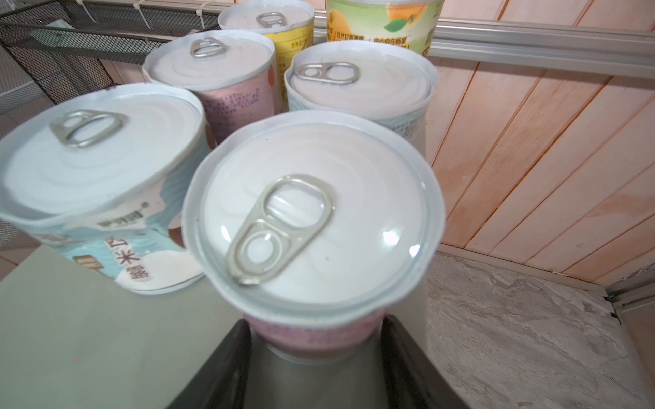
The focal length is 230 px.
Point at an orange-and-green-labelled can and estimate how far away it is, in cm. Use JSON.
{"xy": [383, 21], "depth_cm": 12.9}
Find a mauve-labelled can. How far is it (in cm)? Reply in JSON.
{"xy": [212, 71], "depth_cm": 12.4}
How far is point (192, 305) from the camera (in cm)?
11.0
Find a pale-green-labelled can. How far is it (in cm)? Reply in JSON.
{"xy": [357, 84], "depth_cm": 11.0}
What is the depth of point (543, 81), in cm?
29.1
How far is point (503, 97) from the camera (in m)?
0.317
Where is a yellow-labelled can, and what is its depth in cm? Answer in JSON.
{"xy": [270, 21], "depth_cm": 16.8}
